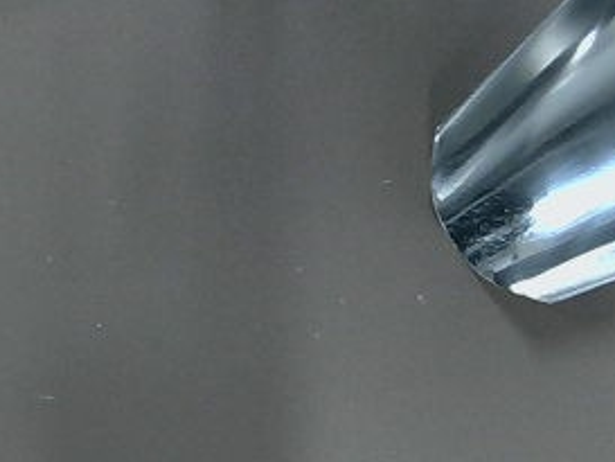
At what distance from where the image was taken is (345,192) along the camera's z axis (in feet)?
1.229

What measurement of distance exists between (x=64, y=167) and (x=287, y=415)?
0.399ft

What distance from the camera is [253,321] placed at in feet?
1.219

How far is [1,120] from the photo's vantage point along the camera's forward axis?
0.383 m

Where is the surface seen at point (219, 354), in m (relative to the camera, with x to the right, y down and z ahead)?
(-0.032, 0.044, 0.371)

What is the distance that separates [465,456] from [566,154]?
4.29 inches

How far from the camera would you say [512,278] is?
36.0 centimetres

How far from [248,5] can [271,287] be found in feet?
0.339

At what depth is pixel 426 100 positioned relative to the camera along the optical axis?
0.377 meters

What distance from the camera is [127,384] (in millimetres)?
371

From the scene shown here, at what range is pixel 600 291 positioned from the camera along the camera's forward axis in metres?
0.367

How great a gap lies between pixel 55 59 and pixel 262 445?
161 mm

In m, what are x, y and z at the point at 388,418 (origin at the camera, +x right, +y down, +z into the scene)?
(0.028, 0.066, 0.366)

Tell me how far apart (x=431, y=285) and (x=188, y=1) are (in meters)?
0.136

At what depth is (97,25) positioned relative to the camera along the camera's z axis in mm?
385

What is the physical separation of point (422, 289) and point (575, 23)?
0.337 feet

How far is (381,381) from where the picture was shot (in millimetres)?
367

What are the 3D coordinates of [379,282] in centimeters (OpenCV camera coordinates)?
(2.5, 1.8, 37.1)
